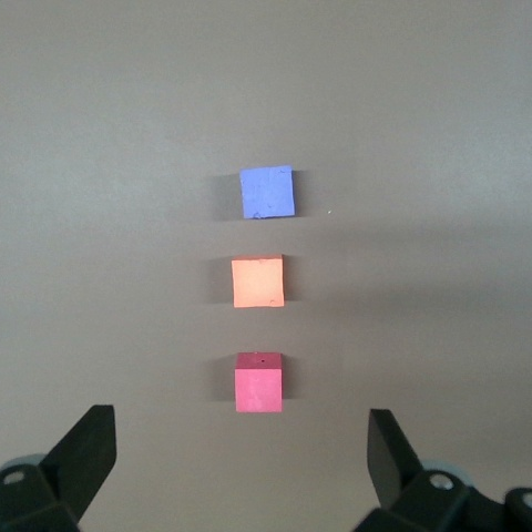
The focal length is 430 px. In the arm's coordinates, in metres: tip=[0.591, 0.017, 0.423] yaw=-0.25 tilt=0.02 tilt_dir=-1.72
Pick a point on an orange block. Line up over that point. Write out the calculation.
Orange block: at (257, 282)
Spot straight below the gripper: (260, 287)
Gap right in the picture ~ -0.004 m
Gap up in the picture ~ 0.006 m
Picture right, in the arm's axes = (cos(yaw), sin(yaw)) = (cos(-0.25), sin(-0.25)) = (0.969, -0.247)
Picture up, in the arm's axes = (-sin(yaw), cos(yaw)) = (0.247, 0.969)
Move = gap right * picture right + gap up * picture up = -0.004 * (0.969, -0.247) + 0.006 * (0.247, 0.969) = (-0.002, 0.007) m
New position = tip + move = (0.591, 0.017) + (-0.002, 0.007) = (0.589, 0.024) m
Distance to move = sqrt((-0.002)**2 + 0.007**2) = 0.007 m
Lined up before the move (within 0.02 m)? 0.007 < 0.02, so yes
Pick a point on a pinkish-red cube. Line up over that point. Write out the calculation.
Pinkish-red cube: at (258, 384)
Spot straight below the gripper: (260, 287)
Gap right in the picture ~ -0.006 m
Gap up in the picture ~ -0.127 m
Picture right, in the arm's axes = (cos(yaw), sin(yaw)) = (cos(-0.25), sin(-0.25)) = (0.969, -0.247)
Picture up, in the arm's axes = (-sin(yaw), cos(yaw)) = (0.247, 0.969)
Move = gap right * picture right + gap up * picture up = -0.006 * (0.969, -0.247) + (-0.127) * (0.247, 0.969) = (-0.037, -0.122) m
New position = tip + move = (0.591, 0.017) + (-0.037, -0.122) = (0.554, -0.105) m
Distance to move = sqrt((-0.037)**2 + (-0.122)**2) = 0.127 m
Lined up before the move (within 0.02 m)? 0.127 >= 0.02, so no
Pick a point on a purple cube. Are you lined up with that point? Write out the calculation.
Purple cube: at (267, 193)
Spot straight below the gripper: (260, 287)
Gap right in the picture ~ 0.010 m
Gap up in the picture ~ 0.114 m
Picture right, in the arm's axes = (cos(yaw), sin(yaw)) = (cos(-0.25), sin(-0.25)) = (0.969, -0.247)
Picture up, in the arm's axes = (-sin(yaw), cos(yaw)) = (0.247, 0.969)
Move = gap right * picture right + gap up * picture up = 0.010 * (0.969, -0.247) + 0.114 * (0.247, 0.969) = (0.038, 0.108) m
New position = tip + move = (0.591, 0.017) + (0.038, 0.108) = (0.629, 0.125) m
Distance to move = sqrt(0.038**2 + 0.108**2) = 0.114 m
Lined up (within 0.02 m)? 0.114 >= 0.02, so no
